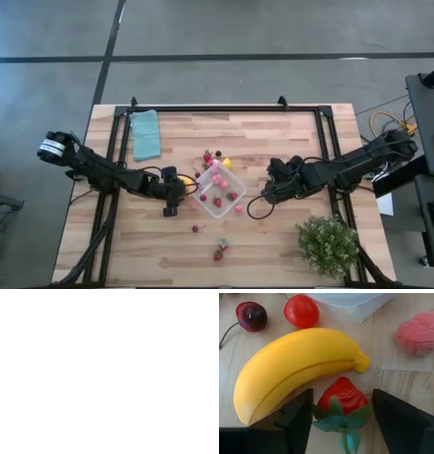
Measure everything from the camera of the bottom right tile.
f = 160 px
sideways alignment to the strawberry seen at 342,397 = Left: 0.2 centimetres.
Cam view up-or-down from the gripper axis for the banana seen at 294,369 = Up.
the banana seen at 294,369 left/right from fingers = Left: 3.0 centimetres.
